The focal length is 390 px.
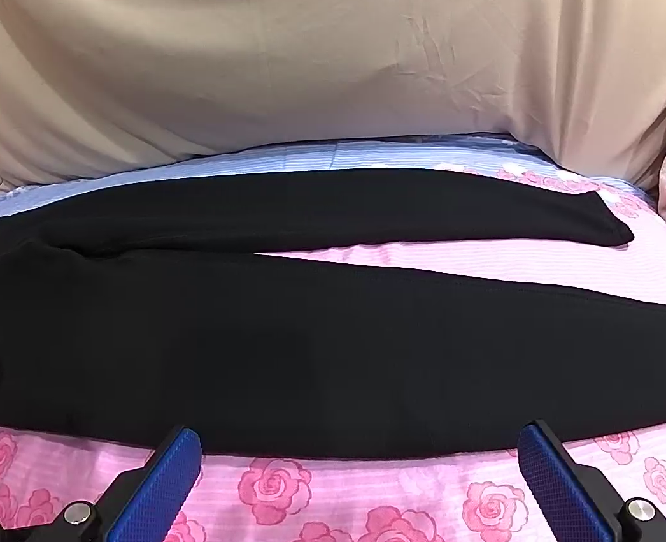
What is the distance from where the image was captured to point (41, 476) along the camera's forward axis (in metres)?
0.157

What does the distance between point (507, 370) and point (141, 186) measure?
451 millimetres

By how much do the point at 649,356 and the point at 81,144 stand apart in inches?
29.55

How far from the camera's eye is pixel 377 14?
1.253 ft

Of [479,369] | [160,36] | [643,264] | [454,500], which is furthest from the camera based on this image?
[160,36]

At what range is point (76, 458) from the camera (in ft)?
0.560

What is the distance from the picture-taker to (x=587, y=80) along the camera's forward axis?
420 mm

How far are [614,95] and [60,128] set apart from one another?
0.834 meters

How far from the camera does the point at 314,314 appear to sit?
0.841ft

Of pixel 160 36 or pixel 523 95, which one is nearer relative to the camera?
pixel 160 36

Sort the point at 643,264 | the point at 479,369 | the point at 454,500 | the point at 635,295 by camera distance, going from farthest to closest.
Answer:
the point at 643,264, the point at 635,295, the point at 479,369, the point at 454,500

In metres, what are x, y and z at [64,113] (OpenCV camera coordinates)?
(-0.419, -0.258, 0.474)

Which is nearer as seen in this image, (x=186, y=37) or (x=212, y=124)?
(x=186, y=37)

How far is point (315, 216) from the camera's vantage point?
369mm

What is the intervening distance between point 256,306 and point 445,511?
0.578 feet

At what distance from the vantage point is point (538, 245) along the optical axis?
350 millimetres

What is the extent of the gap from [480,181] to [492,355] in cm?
27.7

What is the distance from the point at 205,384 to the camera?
0.689ft

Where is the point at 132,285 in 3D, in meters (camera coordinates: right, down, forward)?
(-0.162, 0.008, 0.289)

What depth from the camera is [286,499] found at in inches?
6.26

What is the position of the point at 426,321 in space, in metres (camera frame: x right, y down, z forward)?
(0.061, 0.032, 0.247)

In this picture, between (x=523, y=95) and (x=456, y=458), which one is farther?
(x=523, y=95)

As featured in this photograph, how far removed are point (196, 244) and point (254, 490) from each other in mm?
218
